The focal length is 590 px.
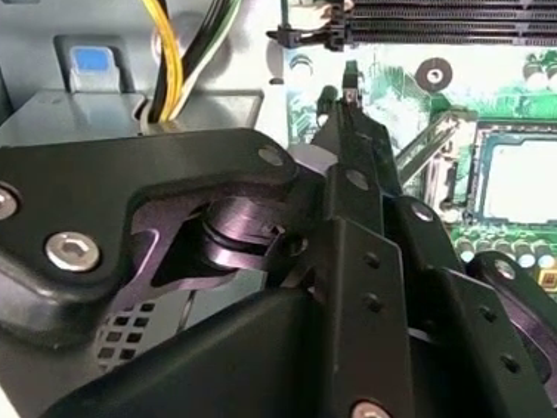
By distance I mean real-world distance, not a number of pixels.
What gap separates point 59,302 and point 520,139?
0.167 m

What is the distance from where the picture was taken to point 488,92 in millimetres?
188

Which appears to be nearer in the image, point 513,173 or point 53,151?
point 53,151

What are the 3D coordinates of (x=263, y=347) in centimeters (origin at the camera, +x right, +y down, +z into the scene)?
(-0.2, 1.8, 7.8)

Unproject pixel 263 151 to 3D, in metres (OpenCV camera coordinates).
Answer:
(-0.003, -0.012, 0.116)

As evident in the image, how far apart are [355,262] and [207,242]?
0.035 metres

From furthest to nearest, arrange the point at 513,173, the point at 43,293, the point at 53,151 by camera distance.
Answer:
the point at 513,173 > the point at 53,151 > the point at 43,293

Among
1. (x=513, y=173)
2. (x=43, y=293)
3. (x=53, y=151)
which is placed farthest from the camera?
(x=513, y=173)

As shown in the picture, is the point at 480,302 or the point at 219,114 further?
the point at 219,114

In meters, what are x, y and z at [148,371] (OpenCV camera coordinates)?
(-0.015, 0.018, 0.068)

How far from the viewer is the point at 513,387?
0.081 metres

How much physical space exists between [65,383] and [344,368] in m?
0.033

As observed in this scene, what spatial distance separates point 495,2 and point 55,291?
0.490ft

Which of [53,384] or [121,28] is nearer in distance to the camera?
[53,384]

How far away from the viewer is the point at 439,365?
9.1 cm

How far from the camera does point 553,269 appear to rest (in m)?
0.219

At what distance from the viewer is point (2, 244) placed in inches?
2.74

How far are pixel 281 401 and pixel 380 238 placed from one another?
0.039m

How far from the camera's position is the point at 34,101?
21.4 cm

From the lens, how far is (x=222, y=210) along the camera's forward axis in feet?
0.369

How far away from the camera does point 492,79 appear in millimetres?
185

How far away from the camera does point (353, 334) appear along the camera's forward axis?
0.077 m

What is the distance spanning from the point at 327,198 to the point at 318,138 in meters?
0.044
